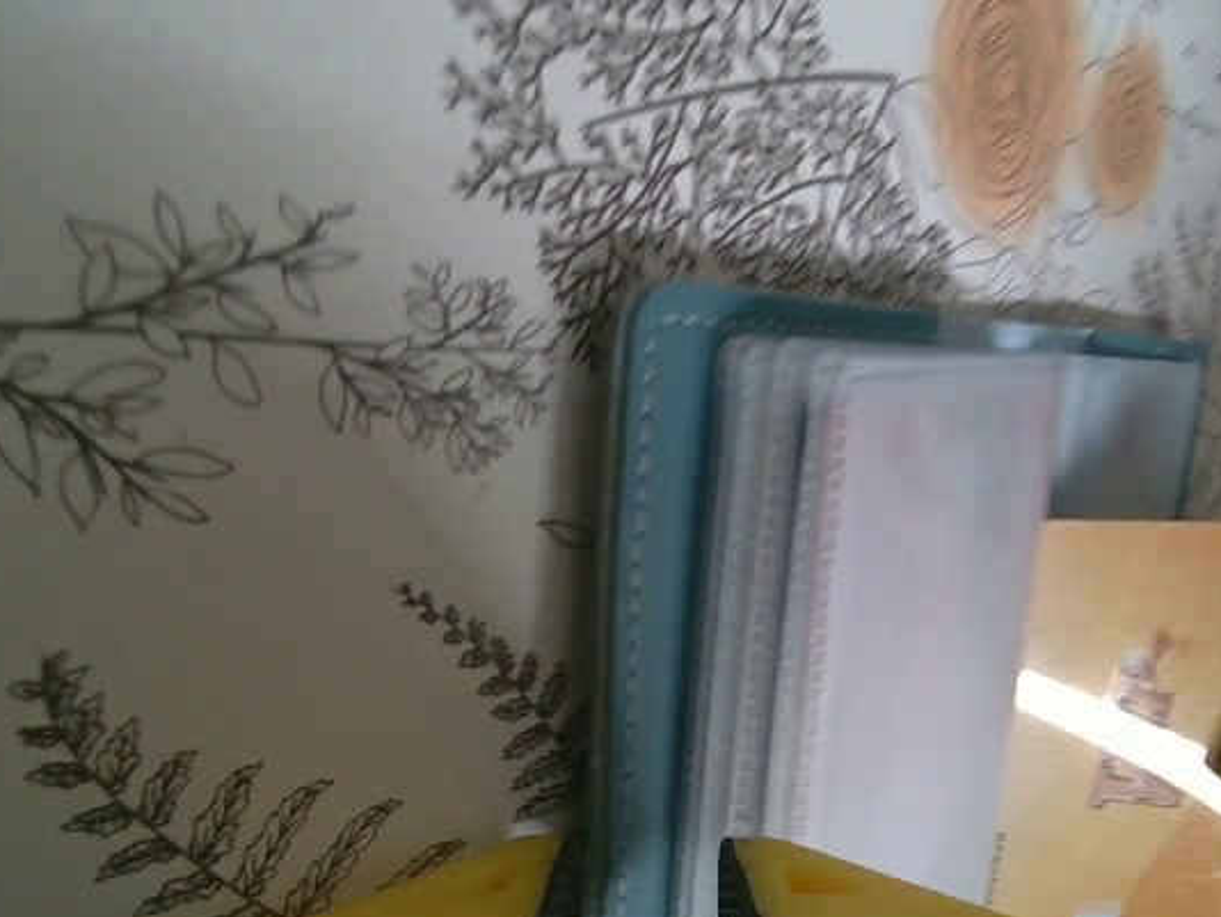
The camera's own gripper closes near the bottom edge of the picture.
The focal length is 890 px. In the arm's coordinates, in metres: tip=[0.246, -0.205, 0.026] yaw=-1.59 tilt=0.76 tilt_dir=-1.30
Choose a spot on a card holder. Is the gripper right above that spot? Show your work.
Card holder: pixel (634, 570)
Spot straight below the gripper: (622, 857)
Gap right in the picture: about 0.002 m
Gap up in the picture: about 0.032 m
Picture right, in the arm's axes = (cos(yaw), sin(yaw)) = (cos(-1.59), sin(-1.59)) = (-0.019, -1.000)
Picture up, in the arm's axes = (-sin(yaw), cos(yaw)) = (1.000, -0.019)
Move = gap right * picture right + gap up * picture up = 0.002 * (-0.019, -1.000) + 0.032 * (1.000, -0.019) = (0.032, -0.003) m
Goal = tip + move = (0.246, -0.205) + (0.032, -0.003) = (0.278, -0.208) m
Distance to move = sqrt(0.032^2 + (-0.003)^2) = 0.032 m
Lined up (within 0.02 m)? 0.032 >= 0.02, so no
